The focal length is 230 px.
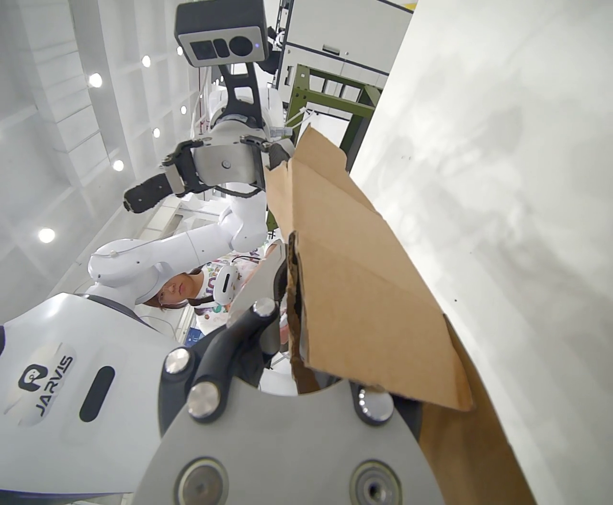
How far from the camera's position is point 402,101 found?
372 millimetres

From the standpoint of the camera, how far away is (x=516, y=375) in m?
0.158

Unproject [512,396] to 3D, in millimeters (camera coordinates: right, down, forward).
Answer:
(166, 123, 157)

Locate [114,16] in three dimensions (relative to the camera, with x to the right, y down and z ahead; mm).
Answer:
(-2994, -3616, 3289)

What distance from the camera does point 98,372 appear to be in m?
0.293

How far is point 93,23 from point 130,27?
0.724 metres

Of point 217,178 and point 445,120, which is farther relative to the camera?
point 445,120

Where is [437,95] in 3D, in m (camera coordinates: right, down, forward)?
(0.183, -0.190, 0.289)

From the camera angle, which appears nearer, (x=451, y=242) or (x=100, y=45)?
(x=451, y=242)

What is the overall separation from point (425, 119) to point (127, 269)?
0.578 meters

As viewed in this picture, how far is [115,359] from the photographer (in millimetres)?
317

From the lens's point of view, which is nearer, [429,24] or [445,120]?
[445,120]

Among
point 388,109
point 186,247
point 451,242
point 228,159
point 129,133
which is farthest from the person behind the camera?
point 129,133

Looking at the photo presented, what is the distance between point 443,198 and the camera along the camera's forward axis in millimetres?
266

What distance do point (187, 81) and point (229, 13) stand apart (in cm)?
704.5

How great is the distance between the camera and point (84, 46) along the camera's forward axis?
3.207m

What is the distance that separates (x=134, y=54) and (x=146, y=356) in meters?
5.739

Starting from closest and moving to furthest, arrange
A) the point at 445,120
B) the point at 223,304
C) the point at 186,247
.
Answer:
the point at 445,120
the point at 186,247
the point at 223,304

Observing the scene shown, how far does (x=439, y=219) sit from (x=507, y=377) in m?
0.170

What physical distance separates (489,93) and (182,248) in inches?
22.41

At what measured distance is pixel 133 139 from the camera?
4.512 meters

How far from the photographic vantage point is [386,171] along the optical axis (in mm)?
408

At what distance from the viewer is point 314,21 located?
3.708ft
